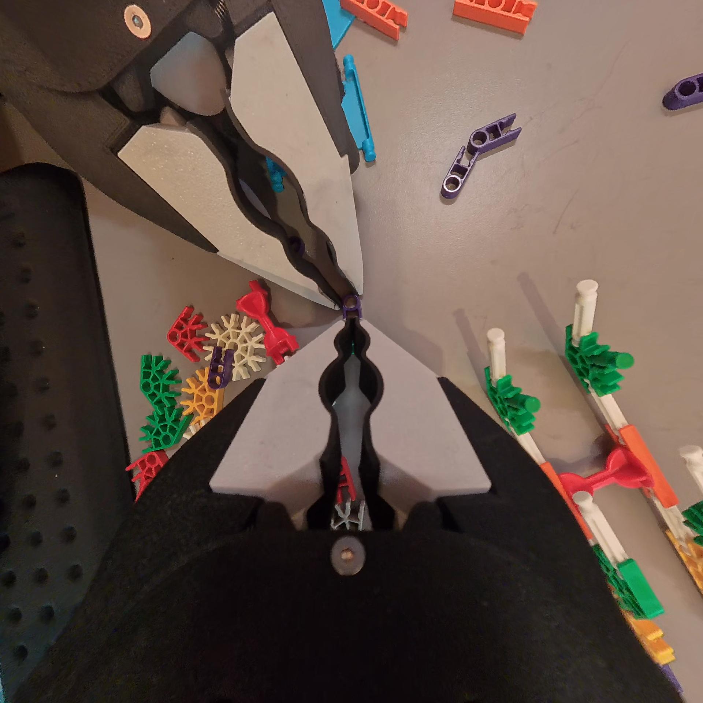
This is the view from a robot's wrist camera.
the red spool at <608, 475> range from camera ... 13.1 centimeters
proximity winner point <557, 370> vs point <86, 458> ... Point <557, 370>
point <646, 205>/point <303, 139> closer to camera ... Point <303, 139>
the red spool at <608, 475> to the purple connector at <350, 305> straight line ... 14.3 centimeters
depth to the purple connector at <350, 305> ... 16.0 centimeters
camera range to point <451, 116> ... 15.3 centimeters
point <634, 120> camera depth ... 13.9 centimeters
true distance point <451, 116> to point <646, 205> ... 10.3 centimeters
